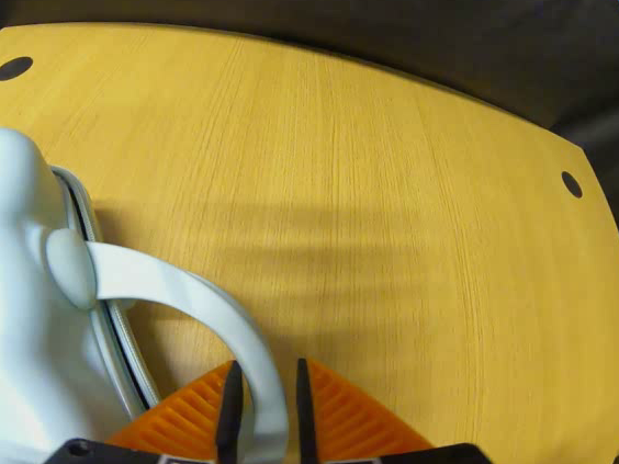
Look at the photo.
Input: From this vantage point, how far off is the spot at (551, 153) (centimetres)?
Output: Maybe 49.3 cm.
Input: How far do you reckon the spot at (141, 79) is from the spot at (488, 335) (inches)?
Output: About 18.6 in.
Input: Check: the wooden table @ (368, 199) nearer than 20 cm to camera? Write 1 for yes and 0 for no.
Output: 0
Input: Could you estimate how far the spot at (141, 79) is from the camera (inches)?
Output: 12.7 in.
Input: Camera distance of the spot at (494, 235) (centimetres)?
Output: Roughly 35.8 cm from the viewpoint.
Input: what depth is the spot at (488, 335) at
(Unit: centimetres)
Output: The camera is 29.8 cm from the spot at (488, 335).
